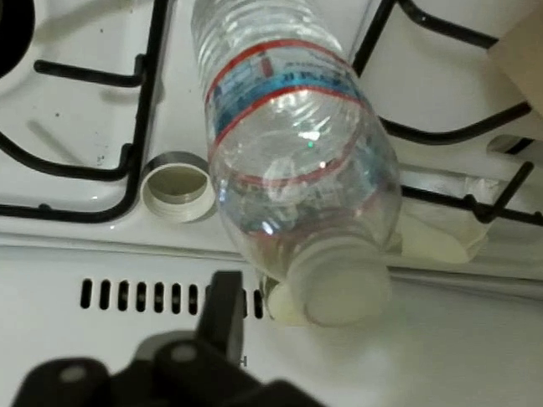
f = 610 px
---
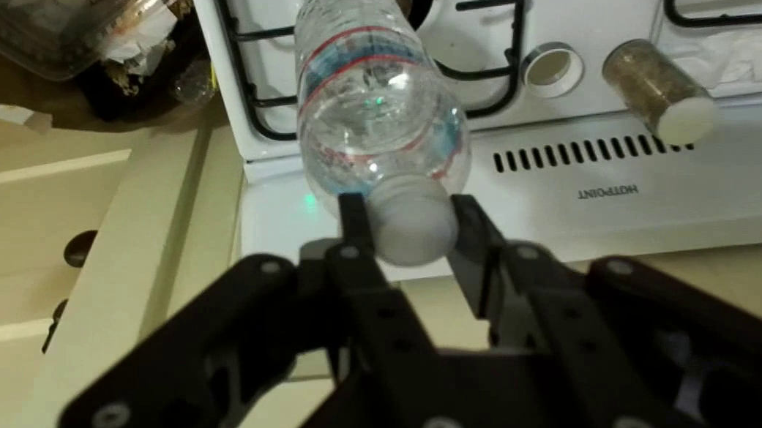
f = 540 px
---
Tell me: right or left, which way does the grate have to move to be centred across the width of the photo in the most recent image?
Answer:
left
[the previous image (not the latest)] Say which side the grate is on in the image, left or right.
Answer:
left
